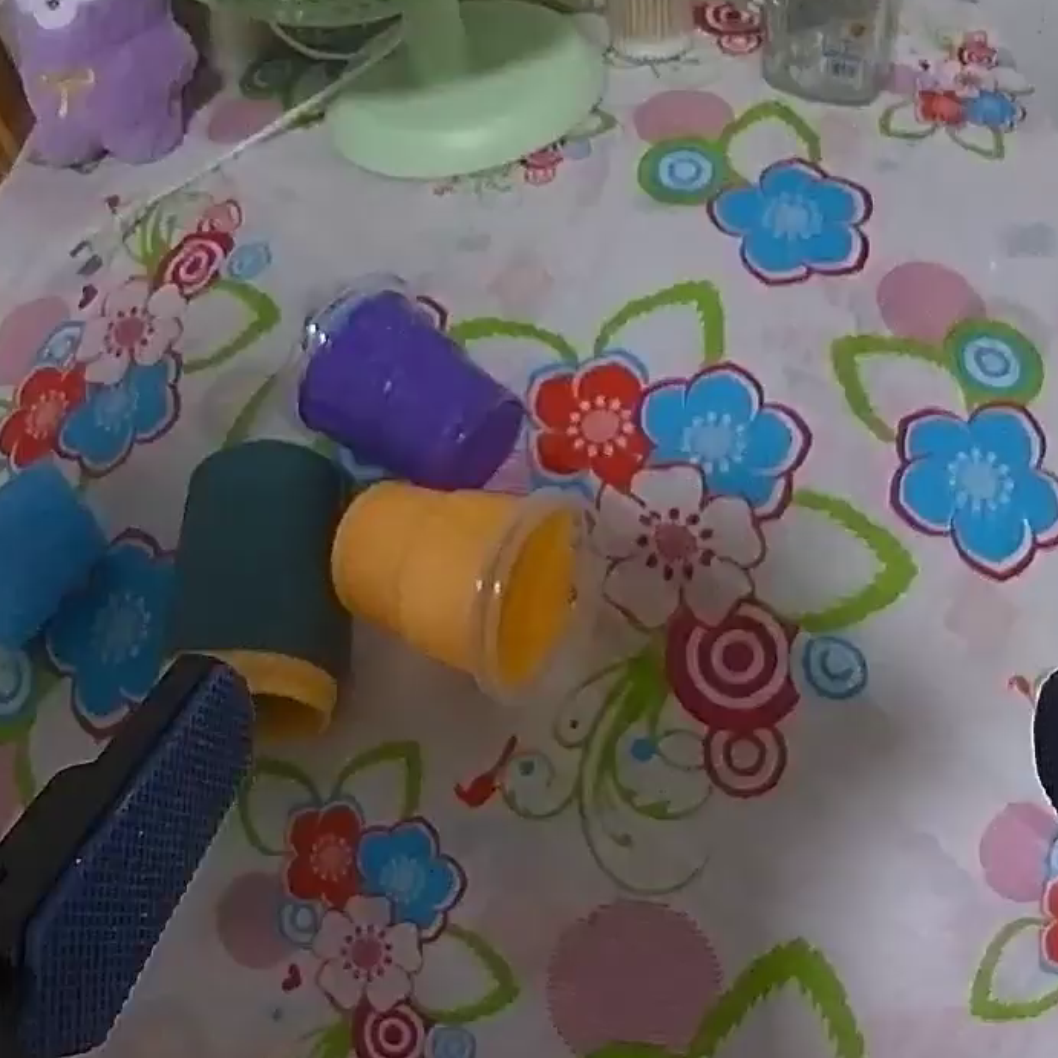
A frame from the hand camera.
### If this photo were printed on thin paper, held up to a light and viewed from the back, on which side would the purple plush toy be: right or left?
Right.

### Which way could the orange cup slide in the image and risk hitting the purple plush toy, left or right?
Left.

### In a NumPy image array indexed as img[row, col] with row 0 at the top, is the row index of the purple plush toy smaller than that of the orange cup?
Yes.

